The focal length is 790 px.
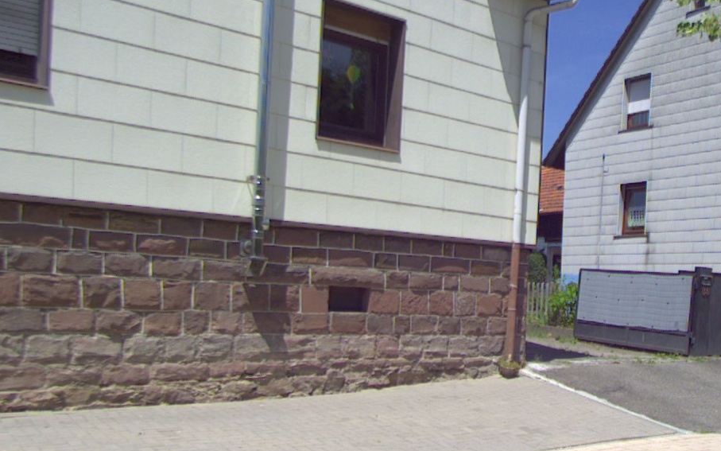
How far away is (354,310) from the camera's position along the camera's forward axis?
29.4 ft

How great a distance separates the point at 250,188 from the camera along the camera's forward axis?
27.2 ft

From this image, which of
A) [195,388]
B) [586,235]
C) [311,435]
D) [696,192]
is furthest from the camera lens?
[586,235]

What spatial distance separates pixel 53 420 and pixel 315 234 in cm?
305

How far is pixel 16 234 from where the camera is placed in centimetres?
732

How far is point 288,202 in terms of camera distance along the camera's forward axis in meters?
8.50

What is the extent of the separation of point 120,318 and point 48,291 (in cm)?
62

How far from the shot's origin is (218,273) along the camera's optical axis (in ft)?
26.7

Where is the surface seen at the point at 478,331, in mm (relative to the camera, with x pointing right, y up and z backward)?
(1472, -1258, -9697)

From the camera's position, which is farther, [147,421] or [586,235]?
[586,235]

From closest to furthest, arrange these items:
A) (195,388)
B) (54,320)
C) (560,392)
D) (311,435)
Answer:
1. (311,435)
2. (54,320)
3. (195,388)
4. (560,392)

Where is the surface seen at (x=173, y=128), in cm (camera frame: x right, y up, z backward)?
(-170, 85, -794)

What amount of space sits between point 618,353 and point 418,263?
4.90 metres

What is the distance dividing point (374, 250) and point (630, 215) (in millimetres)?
13811

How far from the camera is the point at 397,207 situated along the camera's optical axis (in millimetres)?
9166

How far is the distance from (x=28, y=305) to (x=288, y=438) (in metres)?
2.57

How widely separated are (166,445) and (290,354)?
2.46 meters

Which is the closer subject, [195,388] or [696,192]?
[195,388]

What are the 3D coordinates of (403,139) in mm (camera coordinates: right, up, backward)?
(516, 939, -9212)

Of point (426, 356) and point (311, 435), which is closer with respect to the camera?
point (311, 435)

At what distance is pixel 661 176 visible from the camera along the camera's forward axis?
19630 mm

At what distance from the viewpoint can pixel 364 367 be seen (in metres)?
8.90

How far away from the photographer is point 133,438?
6.28m
